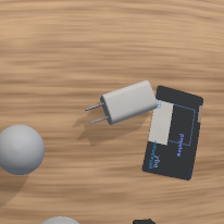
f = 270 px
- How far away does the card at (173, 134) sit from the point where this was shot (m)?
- About 0.264 m.
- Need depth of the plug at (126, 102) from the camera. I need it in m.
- About 0.241 m.
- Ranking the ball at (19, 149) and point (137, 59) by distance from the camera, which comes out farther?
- Point (137, 59).
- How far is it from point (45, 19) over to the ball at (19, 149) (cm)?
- About 14.1 cm.
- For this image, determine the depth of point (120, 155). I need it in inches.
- About 9.9 in.
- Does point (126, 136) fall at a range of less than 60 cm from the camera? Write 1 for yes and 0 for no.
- 1
